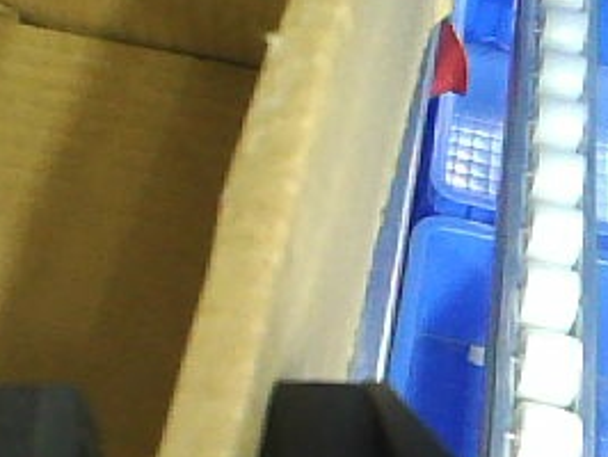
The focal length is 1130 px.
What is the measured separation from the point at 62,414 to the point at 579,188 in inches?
18.06

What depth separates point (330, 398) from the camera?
0.359ft

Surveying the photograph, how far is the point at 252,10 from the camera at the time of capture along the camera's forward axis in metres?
0.34

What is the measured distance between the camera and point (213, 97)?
0.36 meters

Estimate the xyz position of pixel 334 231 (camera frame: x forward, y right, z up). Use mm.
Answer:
(144, 4, 0)

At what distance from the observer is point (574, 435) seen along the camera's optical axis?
47.0 centimetres

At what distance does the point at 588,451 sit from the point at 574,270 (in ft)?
0.27

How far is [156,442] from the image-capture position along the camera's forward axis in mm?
298

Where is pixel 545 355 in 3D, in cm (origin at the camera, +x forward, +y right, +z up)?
(49.0, 9.9, -5.2)

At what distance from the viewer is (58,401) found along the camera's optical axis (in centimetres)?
10.4

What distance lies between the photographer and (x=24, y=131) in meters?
0.35

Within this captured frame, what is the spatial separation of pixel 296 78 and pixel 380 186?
0.09 m

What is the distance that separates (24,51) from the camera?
36.7cm

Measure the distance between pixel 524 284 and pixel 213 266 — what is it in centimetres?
41.4

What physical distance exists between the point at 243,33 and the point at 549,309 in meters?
0.21

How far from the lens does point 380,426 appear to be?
10.5cm

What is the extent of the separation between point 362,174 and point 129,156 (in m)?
0.19

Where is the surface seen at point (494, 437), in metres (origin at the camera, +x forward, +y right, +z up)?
(0.457, 0.073, -0.081)
